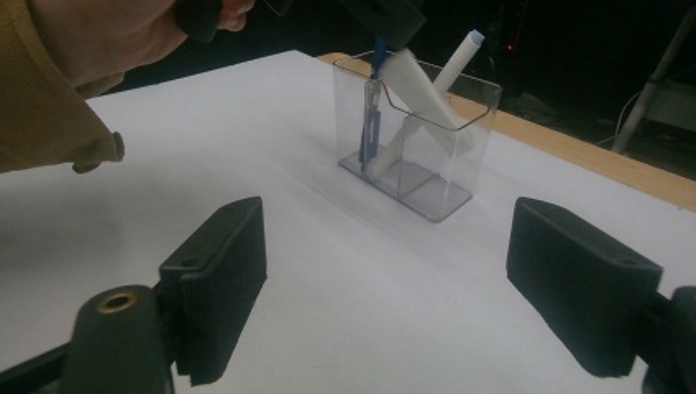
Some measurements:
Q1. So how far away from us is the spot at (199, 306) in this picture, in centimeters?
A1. 6.1 cm.

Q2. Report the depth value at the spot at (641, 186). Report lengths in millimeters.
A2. I'd say 368 mm.

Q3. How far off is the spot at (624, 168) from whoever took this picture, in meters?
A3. Depth: 0.393 m.

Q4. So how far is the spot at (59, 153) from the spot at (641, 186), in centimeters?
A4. About 51.0 cm apart.

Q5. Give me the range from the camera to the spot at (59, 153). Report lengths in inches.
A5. Around 9.0 in.

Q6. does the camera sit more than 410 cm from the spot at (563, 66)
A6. no

